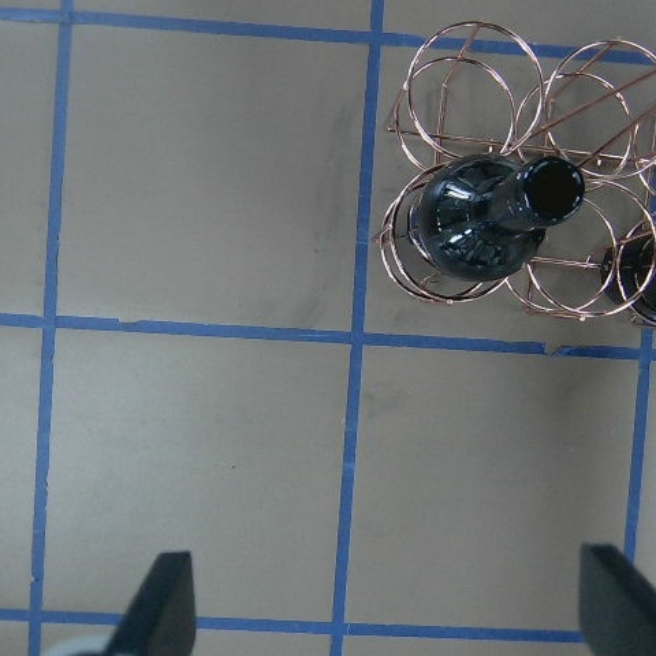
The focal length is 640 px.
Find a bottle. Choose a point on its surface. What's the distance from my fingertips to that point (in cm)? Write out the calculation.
Where the fingertips would meet: pixel (381, 556), depth: about 16.0 cm
Bottle: pixel (483, 215), depth: about 31.7 cm
Ahead = object depth - fingertip depth = 31.7 - 16.0 = 15.7 cm
Right of the fingertips: about 6.2 cm
Down from the fingertips: about -11.4 cm
Straight-line distance = sqrt(ahead^2 + right^2 + down^2) = sqrt(15.7^2 + 6.2^2 + (-11.4)^2) = 20.4 cm
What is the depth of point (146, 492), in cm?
51.1
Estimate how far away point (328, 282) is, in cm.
50.8
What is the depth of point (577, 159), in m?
0.513
